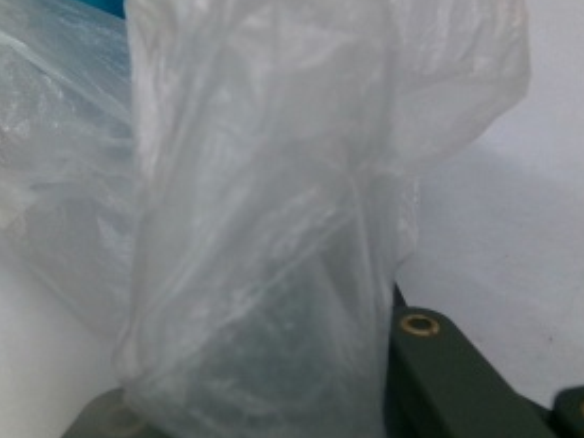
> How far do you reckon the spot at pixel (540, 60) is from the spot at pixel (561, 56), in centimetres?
From the spot at pixel (540, 60) to the spot at pixel (561, 56) it is 0.9 centimetres.
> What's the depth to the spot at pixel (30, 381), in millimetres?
The range from the camera to the spot at pixel (30, 381) is 137 millimetres.
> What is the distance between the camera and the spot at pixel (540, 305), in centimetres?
Along the camera's viewing axis, the spot at pixel (540, 305) is 13.0 centimetres out.
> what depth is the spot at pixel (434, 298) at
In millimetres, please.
The z-distance from the camera to the spot at pixel (434, 298) is 136 millimetres.
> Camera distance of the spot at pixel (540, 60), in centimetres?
From the lens, the spot at pixel (540, 60) is about 18.5 centimetres away.
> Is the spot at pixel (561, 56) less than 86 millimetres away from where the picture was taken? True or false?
false
